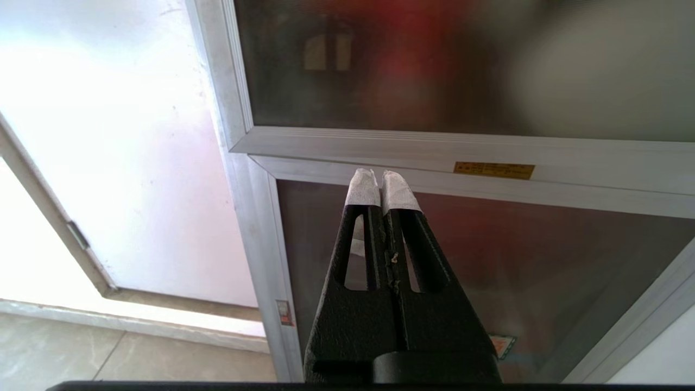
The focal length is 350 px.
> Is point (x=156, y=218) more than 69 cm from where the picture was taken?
Yes.
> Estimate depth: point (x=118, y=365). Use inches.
45 in.
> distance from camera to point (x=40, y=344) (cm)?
118 cm.
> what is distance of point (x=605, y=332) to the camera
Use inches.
22 in.
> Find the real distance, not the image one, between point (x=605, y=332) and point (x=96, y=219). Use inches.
46 in.
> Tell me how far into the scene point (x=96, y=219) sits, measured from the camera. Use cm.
93 cm.
